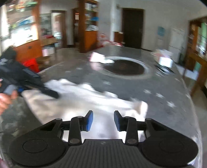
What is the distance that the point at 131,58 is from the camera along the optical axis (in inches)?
24.59

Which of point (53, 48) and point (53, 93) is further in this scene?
point (53, 48)

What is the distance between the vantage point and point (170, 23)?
2.664m

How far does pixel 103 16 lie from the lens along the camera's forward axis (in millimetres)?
3137

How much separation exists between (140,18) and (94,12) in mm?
1987

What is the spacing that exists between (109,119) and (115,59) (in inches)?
18.40

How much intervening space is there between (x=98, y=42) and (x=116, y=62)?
3533 mm

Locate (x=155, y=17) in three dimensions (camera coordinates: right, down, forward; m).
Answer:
(2.142, -2.816, 2.943)

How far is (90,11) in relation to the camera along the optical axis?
2.890 meters

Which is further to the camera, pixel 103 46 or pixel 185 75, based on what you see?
pixel 103 46

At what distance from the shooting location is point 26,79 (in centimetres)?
15.7

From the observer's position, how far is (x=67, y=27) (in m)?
3.948

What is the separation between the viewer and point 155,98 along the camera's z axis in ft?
0.888

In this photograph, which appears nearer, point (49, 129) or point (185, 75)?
point (49, 129)

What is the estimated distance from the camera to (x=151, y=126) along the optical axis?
0.226ft

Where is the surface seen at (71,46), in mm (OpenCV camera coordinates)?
(-1561, -1842, 4296)

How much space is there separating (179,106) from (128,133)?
0.921ft
